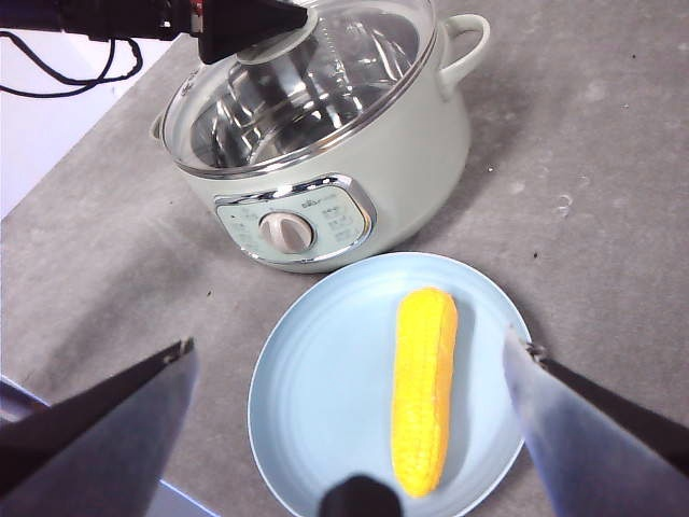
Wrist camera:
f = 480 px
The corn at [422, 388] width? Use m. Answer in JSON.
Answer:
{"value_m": 0.035}
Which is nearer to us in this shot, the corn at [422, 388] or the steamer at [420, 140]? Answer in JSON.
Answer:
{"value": "corn"}
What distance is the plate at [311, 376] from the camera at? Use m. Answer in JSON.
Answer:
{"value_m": 0.369}
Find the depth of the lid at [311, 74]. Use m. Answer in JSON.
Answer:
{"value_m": 0.490}
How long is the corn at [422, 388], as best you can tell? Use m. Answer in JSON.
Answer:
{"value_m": 0.131}
